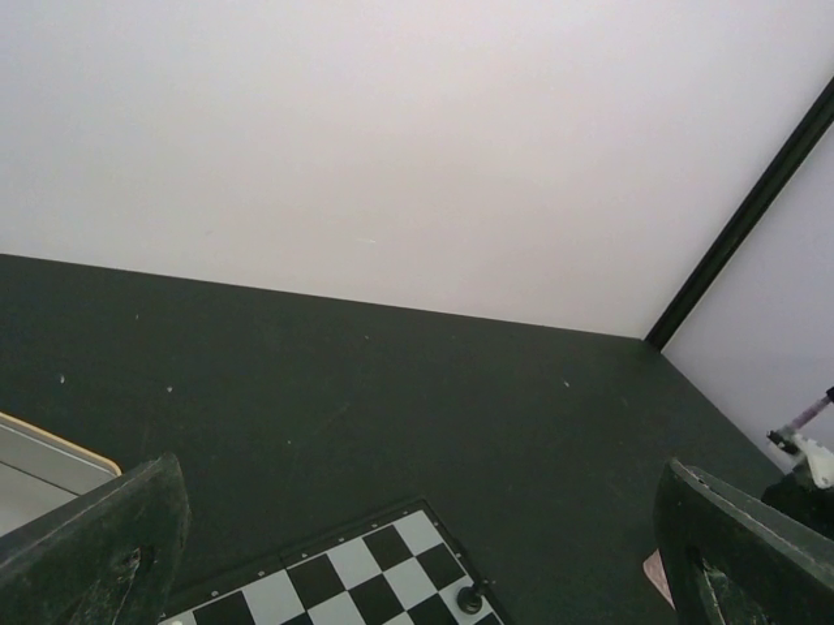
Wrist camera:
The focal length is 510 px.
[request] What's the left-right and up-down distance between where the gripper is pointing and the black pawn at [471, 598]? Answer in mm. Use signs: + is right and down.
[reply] 36, 282
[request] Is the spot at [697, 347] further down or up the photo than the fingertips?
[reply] up
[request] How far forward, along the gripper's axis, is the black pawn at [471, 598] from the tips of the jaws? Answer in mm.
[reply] 179
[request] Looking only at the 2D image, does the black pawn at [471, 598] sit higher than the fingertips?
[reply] no
